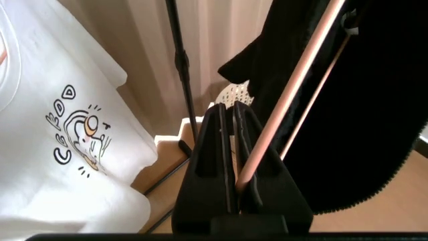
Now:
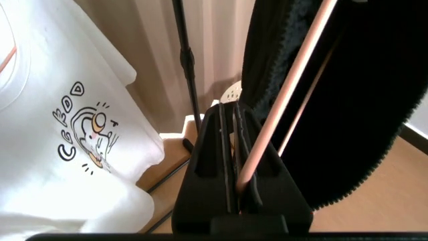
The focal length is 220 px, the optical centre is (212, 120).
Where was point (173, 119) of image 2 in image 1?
[168, 121]
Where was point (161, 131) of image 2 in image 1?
[156, 133]
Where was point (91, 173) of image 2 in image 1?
[88, 175]
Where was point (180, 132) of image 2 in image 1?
[176, 134]
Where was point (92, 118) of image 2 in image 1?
[84, 122]
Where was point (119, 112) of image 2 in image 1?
[111, 115]
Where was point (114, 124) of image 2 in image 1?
[106, 126]
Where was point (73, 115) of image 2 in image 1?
[65, 119]
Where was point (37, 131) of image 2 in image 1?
[31, 135]
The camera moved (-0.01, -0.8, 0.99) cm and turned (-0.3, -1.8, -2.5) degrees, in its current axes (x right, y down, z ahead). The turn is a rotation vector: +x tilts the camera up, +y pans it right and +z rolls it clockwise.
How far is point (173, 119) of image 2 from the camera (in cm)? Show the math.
Same point in image 1: (168, 121)
Lens distortion: small
Without the rotation = (168, 121) rotated by (0.3, 1.8, 2.5) degrees = (175, 118)
Shift in x = 175 - 173 = 2 px, too small to triangulate
Estimated depth ≈ 112.8 cm
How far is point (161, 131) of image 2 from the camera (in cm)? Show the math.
Same point in image 1: (156, 133)
Lens distortion: small
Without the rotation = (156, 133) rotated by (0.3, 1.8, 2.5) degrees = (163, 129)
Shift in x = 163 - 161 = 2 px, too small to triangulate
Estimated depth ≈ 123.2 cm
